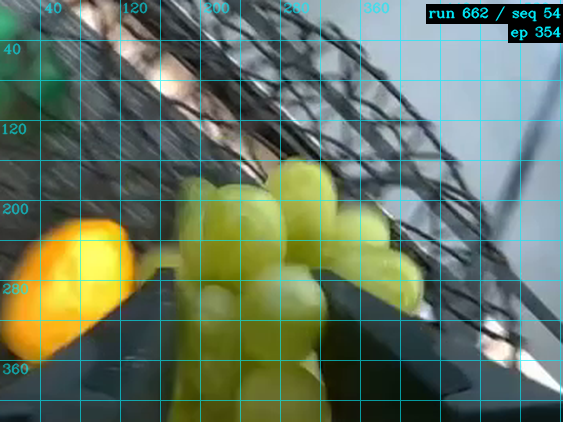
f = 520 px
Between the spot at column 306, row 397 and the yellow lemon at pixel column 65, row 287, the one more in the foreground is the spot at column 306, row 397.
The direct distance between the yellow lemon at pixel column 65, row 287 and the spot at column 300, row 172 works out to 0.157 m.
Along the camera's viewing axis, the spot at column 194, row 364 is 0.091 m out.
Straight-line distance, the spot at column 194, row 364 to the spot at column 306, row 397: 0.020 m.
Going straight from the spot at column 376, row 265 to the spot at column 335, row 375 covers 0.023 m.
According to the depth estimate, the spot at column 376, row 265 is 0.105 m from the camera.
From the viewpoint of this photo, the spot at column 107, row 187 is 0.304 m away.
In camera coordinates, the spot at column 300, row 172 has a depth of 0.113 m.
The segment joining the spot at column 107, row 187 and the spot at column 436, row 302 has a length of 0.247 m.
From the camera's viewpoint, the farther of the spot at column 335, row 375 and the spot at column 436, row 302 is the spot at column 436, row 302.
